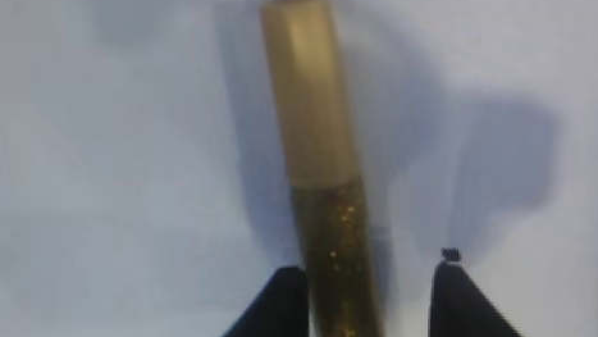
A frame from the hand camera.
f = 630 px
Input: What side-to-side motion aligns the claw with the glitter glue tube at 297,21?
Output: Around 1.2 cm left.
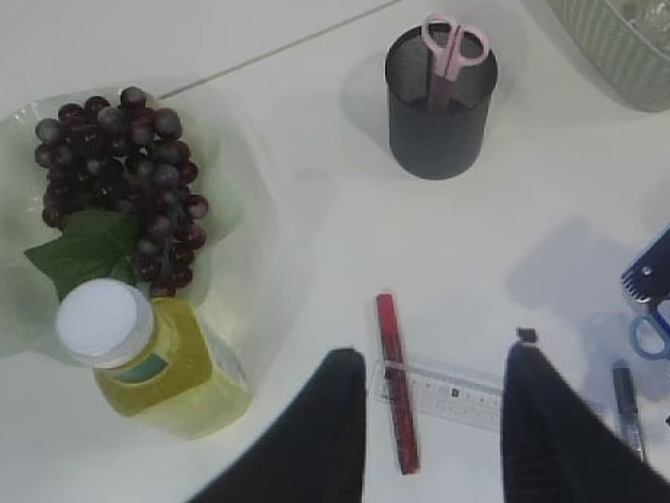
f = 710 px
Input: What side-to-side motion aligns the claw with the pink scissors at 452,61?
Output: Around 1.8 cm right.
